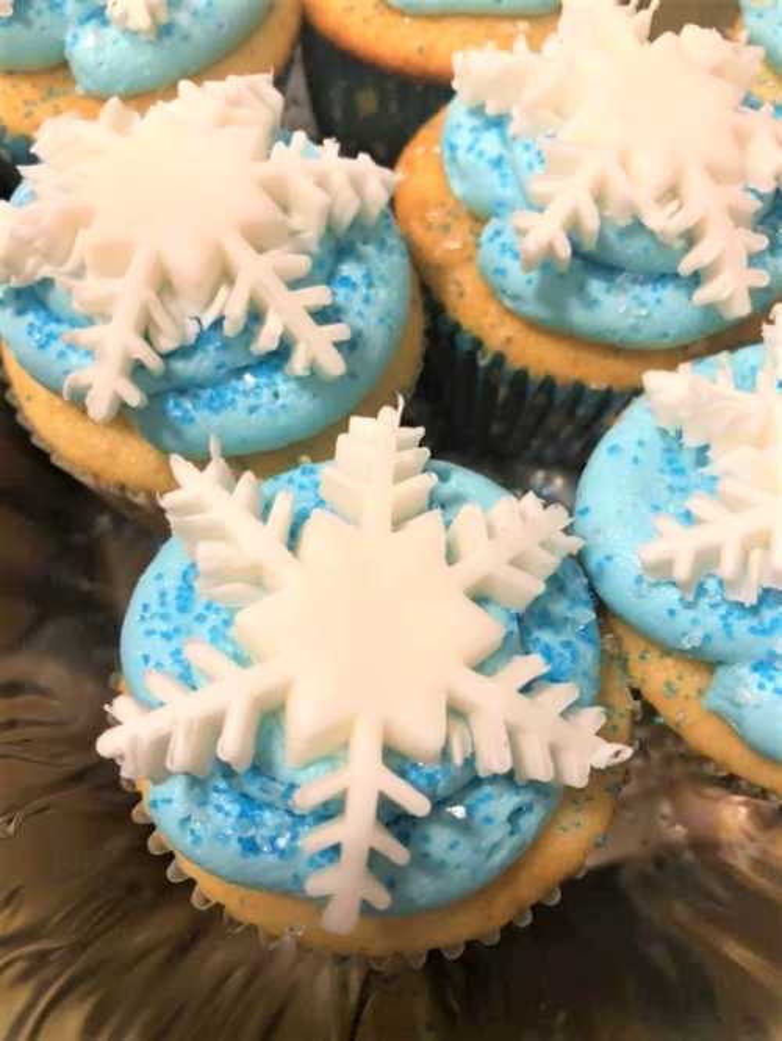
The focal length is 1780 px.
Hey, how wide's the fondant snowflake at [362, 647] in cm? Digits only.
6.5
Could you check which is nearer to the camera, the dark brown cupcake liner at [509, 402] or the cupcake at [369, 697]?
cupcake
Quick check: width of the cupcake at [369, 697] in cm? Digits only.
7.3
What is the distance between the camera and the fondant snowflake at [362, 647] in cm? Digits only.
21.9
